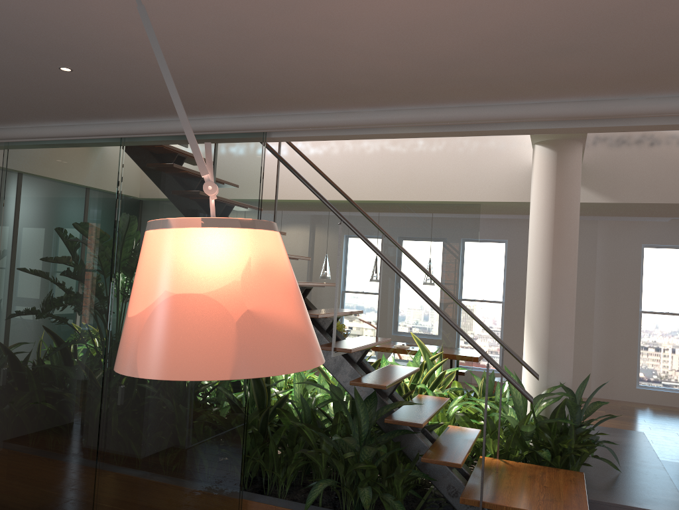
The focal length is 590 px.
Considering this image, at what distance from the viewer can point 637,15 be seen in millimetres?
1677

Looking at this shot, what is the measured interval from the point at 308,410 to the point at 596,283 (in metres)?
6.76

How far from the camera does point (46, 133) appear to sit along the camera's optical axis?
345 cm

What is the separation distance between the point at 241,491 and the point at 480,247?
290 inches

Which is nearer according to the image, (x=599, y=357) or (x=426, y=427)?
(x=426, y=427)

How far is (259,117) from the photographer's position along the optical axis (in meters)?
2.96

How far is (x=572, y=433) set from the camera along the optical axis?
141 inches

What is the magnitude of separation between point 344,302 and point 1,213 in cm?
289

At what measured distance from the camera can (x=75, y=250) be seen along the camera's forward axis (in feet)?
11.3

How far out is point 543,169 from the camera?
13.2ft

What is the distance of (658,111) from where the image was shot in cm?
233

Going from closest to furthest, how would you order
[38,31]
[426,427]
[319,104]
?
[38,31] → [319,104] → [426,427]

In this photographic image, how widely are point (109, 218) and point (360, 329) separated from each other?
2.68m

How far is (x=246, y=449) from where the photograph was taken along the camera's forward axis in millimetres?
3330

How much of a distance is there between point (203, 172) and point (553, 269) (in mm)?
3367

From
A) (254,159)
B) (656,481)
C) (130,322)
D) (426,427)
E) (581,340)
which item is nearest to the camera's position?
(130,322)

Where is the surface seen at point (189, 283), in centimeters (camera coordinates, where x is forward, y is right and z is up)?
(88, -22, -4)

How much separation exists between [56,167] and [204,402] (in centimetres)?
169

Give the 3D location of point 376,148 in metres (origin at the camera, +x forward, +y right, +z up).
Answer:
(5.29, 0.33, 0.96)

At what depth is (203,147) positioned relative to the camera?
3.18 meters

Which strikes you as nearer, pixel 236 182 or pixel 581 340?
pixel 236 182

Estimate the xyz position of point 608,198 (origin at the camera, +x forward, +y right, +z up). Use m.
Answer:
(4.59, 2.10, 0.44)

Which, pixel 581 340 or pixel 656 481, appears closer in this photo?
pixel 656 481
